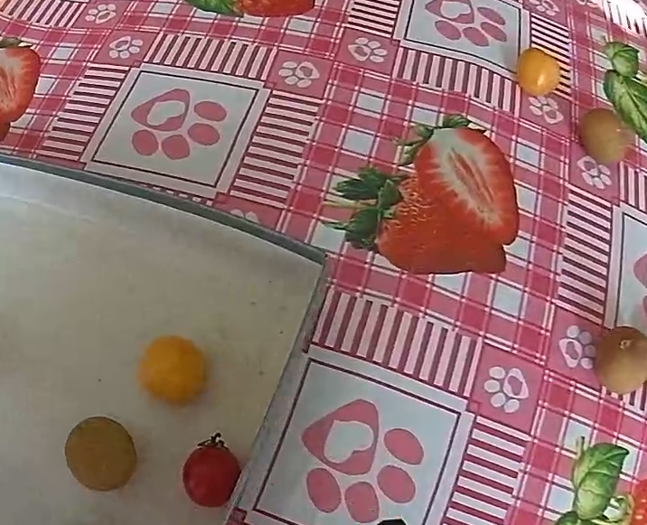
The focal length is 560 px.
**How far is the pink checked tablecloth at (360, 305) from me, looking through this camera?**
It's about 222 mm away.

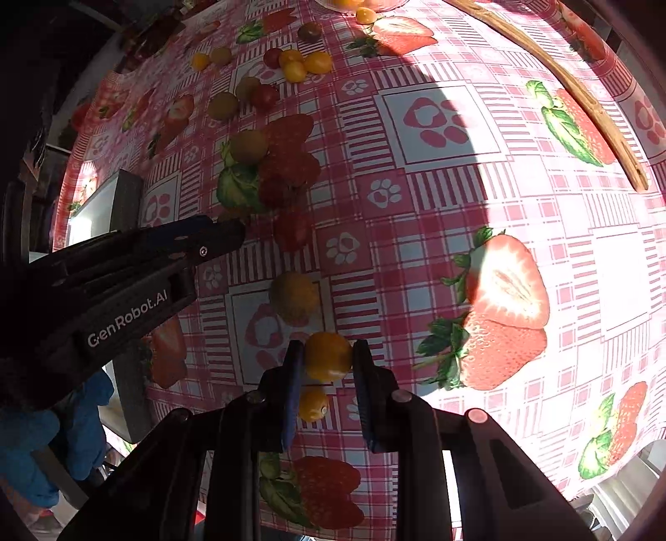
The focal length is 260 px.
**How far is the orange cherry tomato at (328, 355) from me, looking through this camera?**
It's about 110 mm away.

